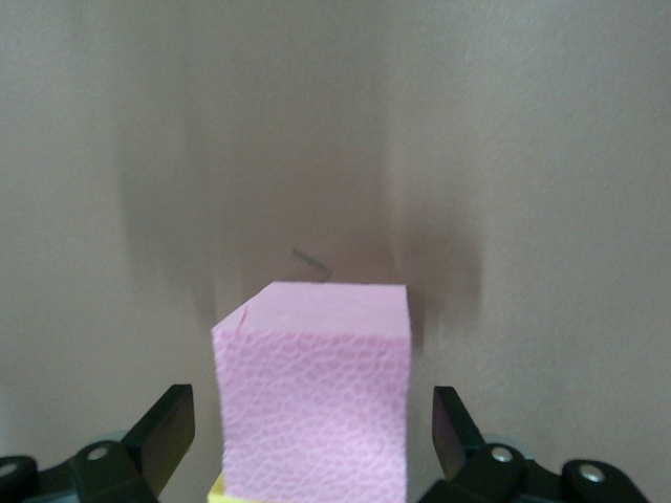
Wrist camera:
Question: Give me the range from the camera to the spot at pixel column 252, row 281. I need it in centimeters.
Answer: The estimated depth of the spot at pixel column 252, row 281 from the camera is 18.6 centimeters.

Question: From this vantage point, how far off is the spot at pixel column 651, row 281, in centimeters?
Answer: The z-distance from the camera to the spot at pixel column 651, row 281 is 16.0 centimeters.

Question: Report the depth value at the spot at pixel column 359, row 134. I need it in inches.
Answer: The distance from the camera to the spot at pixel column 359, row 134 is 6.6 inches.

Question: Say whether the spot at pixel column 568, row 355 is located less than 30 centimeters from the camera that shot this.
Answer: yes

